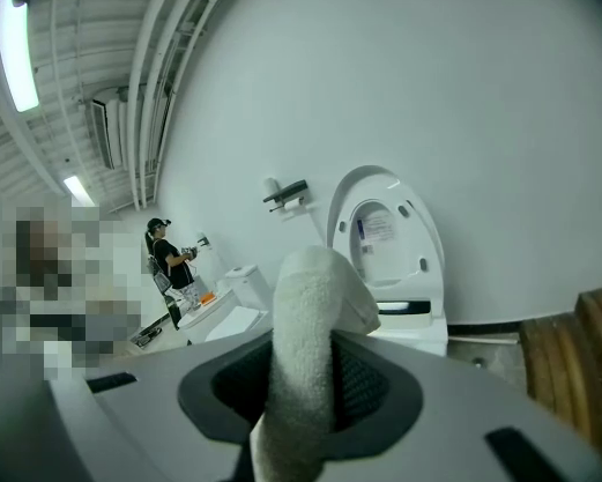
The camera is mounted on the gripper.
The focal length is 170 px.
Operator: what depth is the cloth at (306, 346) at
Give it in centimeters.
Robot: 8.4 centimeters
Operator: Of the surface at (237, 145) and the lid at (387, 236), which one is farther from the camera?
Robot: the surface at (237, 145)
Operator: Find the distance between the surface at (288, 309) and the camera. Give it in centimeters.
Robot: 9.2 centimeters
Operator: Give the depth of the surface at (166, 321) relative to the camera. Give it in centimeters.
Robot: 302.8 centimeters
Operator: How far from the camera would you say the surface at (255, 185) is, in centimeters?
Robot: 116.8 centimeters
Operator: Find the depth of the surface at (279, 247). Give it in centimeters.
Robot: 130.6 centimeters
